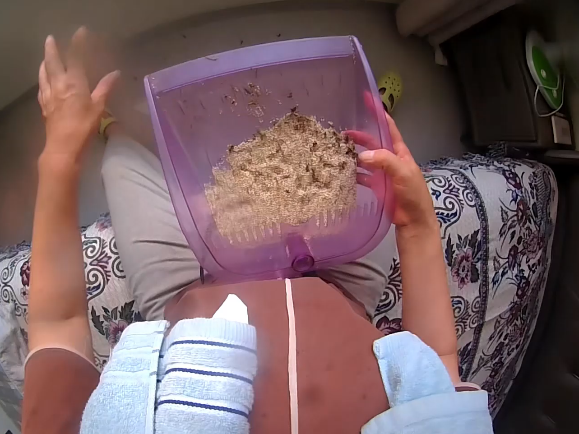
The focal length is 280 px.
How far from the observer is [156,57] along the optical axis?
76.7cm

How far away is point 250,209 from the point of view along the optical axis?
0.344 m

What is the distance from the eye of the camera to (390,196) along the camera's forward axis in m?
0.294

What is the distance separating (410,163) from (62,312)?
1.315 feet

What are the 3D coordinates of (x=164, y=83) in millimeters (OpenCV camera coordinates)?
(-134, -157, 269)

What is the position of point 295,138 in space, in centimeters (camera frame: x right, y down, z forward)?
(1.0, -9.5, 32.9)

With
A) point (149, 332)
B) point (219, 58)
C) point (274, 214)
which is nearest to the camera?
point (149, 332)

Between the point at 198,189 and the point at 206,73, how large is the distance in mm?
143

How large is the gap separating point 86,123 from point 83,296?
0.626 ft

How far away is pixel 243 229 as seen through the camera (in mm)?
334

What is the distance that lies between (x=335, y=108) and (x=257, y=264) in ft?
0.696

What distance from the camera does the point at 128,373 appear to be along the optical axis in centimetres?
15.0

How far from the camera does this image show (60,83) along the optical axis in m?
0.182

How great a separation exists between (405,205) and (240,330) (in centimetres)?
21.0

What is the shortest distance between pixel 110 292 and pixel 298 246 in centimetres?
40.8

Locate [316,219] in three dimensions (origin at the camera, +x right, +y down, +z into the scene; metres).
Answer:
(0.034, 0.004, 0.352)

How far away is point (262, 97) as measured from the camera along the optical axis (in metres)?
0.301

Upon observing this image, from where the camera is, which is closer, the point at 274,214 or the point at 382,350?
the point at 382,350

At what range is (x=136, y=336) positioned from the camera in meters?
0.185

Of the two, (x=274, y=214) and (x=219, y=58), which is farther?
(x=274, y=214)

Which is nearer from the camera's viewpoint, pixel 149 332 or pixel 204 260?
pixel 149 332

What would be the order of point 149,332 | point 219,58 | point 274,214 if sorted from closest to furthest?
point 149,332 < point 219,58 < point 274,214

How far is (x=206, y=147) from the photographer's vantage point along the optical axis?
0.318m
